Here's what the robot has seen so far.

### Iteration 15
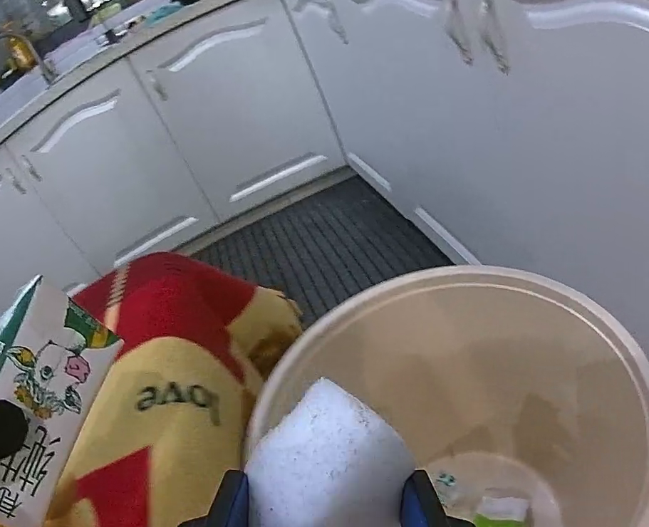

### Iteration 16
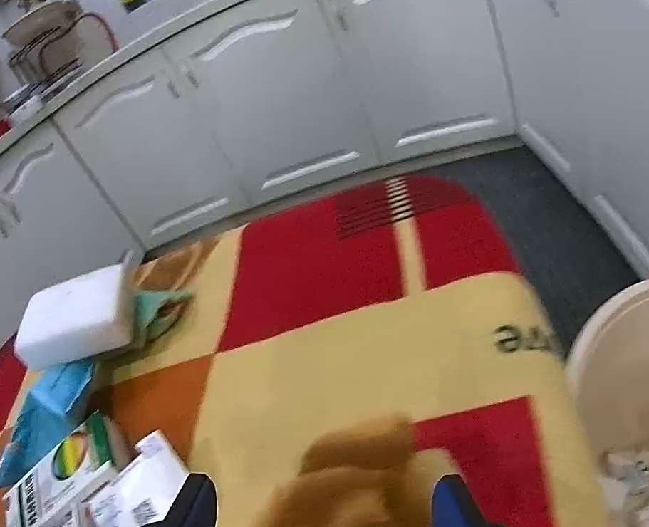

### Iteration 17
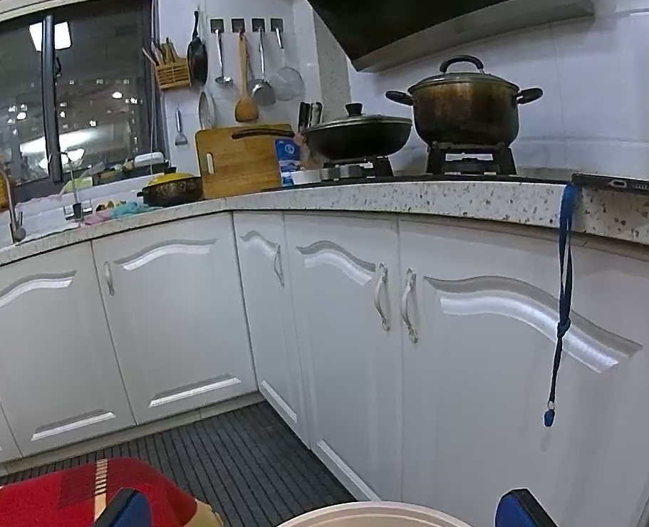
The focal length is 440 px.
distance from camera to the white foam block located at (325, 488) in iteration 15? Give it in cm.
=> The white foam block located at (325, 488) in iteration 15 has a depth from the camera of 9.1 cm.
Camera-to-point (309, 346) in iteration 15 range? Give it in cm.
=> The range from the camera to point (309, 346) in iteration 15 is 32.0 cm.
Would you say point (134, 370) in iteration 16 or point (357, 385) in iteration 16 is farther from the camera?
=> Comparing point (134, 370) in iteration 16 with point (357, 385) in iteration 16, the object at greater depth is point (134, 370) in iteration 16.
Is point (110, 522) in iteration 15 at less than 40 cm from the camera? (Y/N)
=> Y
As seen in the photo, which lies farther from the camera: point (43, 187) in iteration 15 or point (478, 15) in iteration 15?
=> Seen from the camera, of point (43, 187) in iteration 15 and point (478, 15) in iteration 15 the further one is point (43, 187) in iteration 15.
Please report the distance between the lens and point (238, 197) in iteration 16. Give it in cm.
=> Point (238, 197) in iteration 16 appears at a camera distance of 147.9 cm.
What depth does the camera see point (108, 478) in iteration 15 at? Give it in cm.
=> The distance between the lens and point (108, 478) in iteration 15 is 19.2 cm.
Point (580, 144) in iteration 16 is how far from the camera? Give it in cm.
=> Point (580, 144) in iteration 16 appears at a camera distance of 88.1 cm.
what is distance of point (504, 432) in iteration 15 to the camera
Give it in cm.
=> The depth of point (504, 432) in iteration 15 is 40.0 cm.
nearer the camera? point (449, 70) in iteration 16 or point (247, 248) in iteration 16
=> In the comparison between point (449, 70) in iteration 16 and point (247, 248) in iteration 16, the closer to the camera is point (247, 248) in iteration 16.
